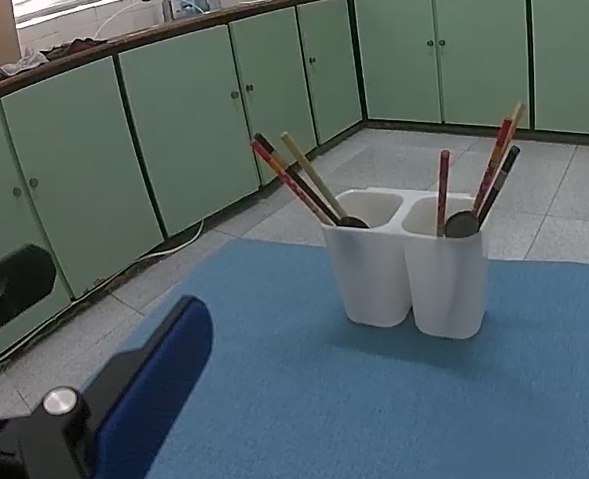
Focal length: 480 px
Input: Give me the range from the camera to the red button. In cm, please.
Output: Not in frame
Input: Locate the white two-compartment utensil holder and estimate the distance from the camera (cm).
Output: 412,271, 42.0 centimeters
